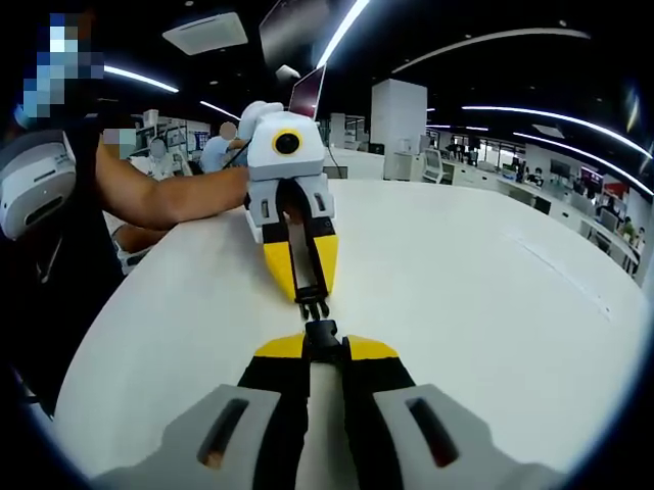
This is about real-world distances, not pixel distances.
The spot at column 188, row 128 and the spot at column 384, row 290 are 686.7cm apart.
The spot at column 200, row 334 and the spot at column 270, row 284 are 7.7cm apart.
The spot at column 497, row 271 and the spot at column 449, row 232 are 11.3cm apart.
